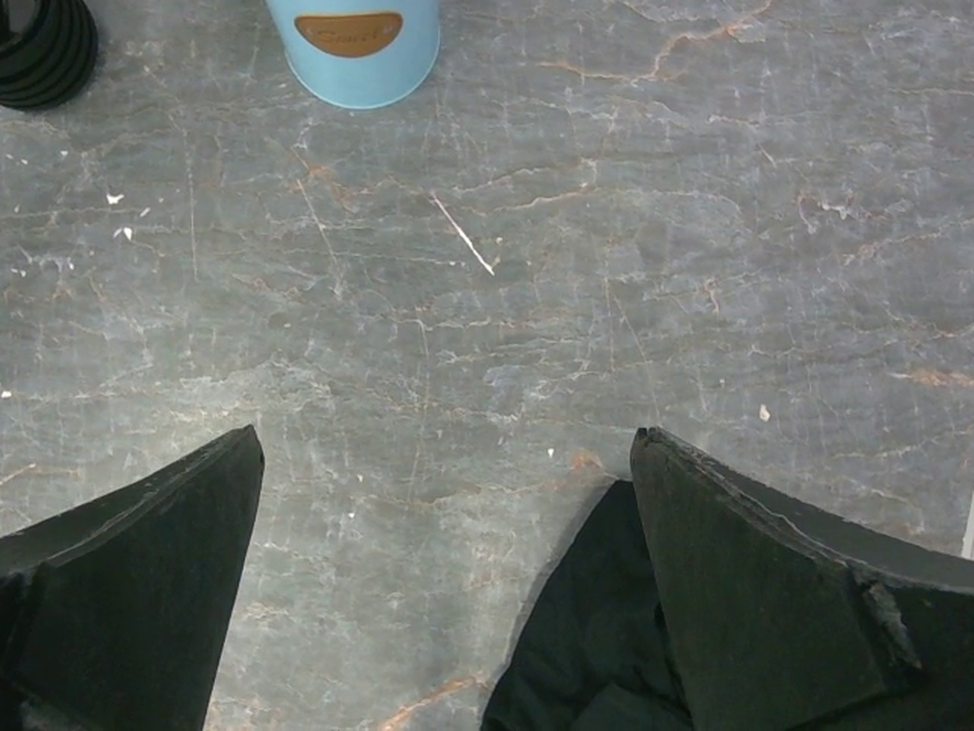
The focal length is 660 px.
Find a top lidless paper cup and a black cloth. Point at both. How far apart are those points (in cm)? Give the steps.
Top lidless paper cup: at (362, 44), depth ≈ 36.6 cm
Black cloth: at (586, 681), depth ≈ 37.0 cm
Difference in the image plane ≈ 37.9 cm
Depth difference = 37.0 - 36.6 = 0.4 cm
Distance = sqrt(difference in the image plane^2 + depth difference^2) = sqrt(37.9^2 + 0.4^2) = 37.9 cm
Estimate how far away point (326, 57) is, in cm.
38.3
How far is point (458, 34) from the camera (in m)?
0.448
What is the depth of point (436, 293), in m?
0.433
